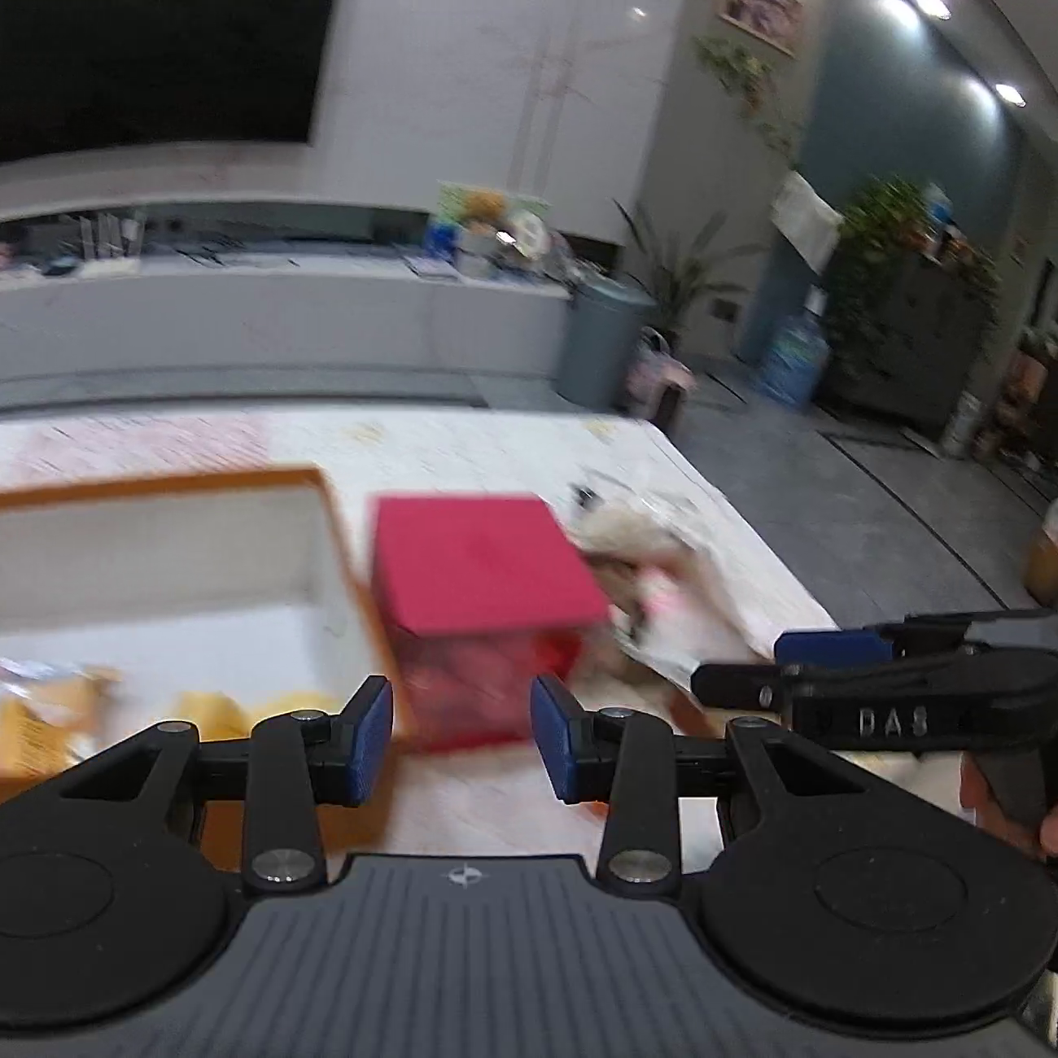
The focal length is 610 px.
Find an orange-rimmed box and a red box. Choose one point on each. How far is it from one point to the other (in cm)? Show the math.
Orange-rimmed box: pixel (193, 582), depth ≈ 39.0 cm
Red box: pixel (487, 601), depth ≈ 30.2 cm
Gap in the image plane ≈ 19.9 cm
Depth gap = 39.0 - 30.2 = 8.8 cm
Distance = sqrt(gap in the image plane^2 + depth gap^2) = sqrt(19.9^2 + 8.8^2) = 21.8 cm
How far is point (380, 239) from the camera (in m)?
1.825
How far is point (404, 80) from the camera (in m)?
1.438
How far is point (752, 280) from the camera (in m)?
2.197
